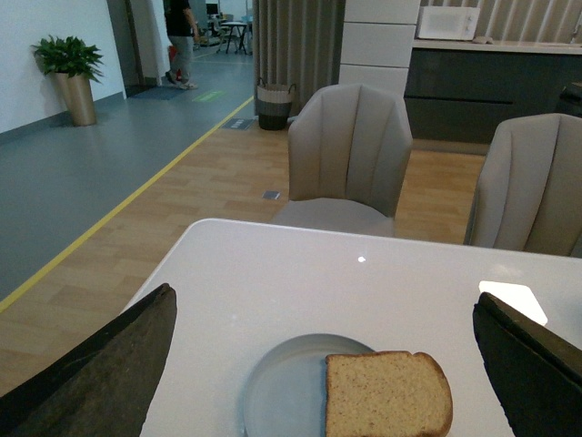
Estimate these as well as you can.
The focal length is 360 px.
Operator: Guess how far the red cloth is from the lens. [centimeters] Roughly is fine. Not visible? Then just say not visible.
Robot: not visible
Operator: At which pixel can you see a pale blue-grey plate, and how far away, in centimeters? Not visible? Then just say not visible.
Robot: (283,392), 45 centimeters
